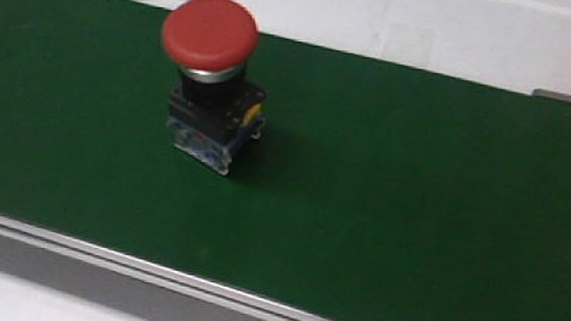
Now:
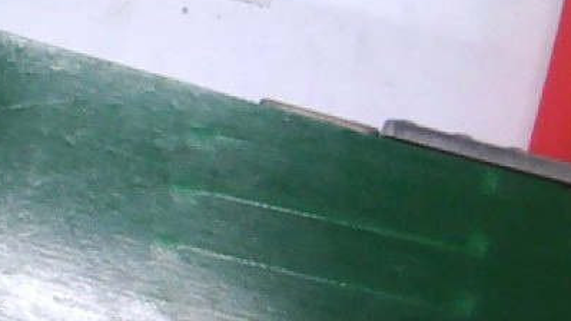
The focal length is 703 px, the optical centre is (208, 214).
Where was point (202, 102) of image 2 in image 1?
[433, 78]
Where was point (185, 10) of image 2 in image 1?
hidden
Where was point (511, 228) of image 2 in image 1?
out of view
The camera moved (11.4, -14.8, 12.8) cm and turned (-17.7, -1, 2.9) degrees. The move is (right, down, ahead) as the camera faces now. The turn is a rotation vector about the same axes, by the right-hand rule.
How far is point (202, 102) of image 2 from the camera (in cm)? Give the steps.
Same point in image 1: (433, 78)
Lens distortion: small
Corrected for the turn = (433, 78) rotated by (17.7, 1, -2.9) degrees = (461, -186)
Shift in y = -186 - 102 = -288 px
Pixels from centre = -186 - 214 = -400 px
Depth = (focal length * move down - pixels from centre * move ahead) / shift = (703 * (-14.8) - (-400) * 12.8) / (-288) = (-10404.4 - (-5120)) / (-288) = -5284.4 / (-288) = 18.3 cm
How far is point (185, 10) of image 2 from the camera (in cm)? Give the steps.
Same point in image 1: hidden, so can't triangulate
Depth by eye ≈ 27.2 cm
